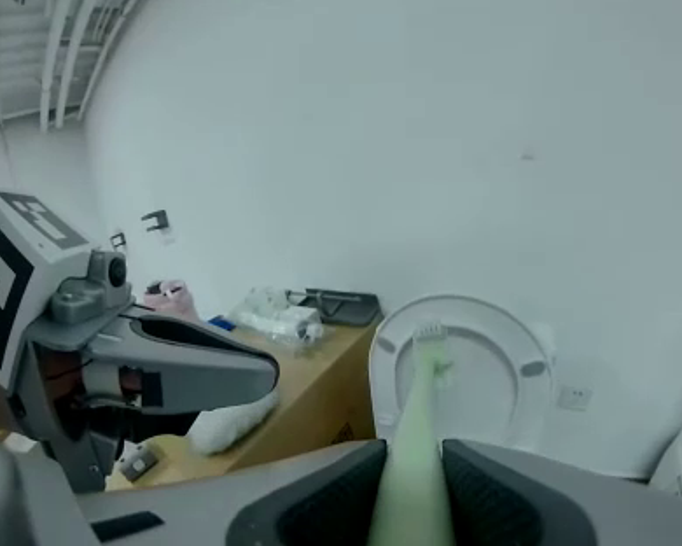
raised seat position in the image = [485, 375]
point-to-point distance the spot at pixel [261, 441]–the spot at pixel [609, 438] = 94.9 cm.
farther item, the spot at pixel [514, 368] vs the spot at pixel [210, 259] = The spot at pixel [210, 259].
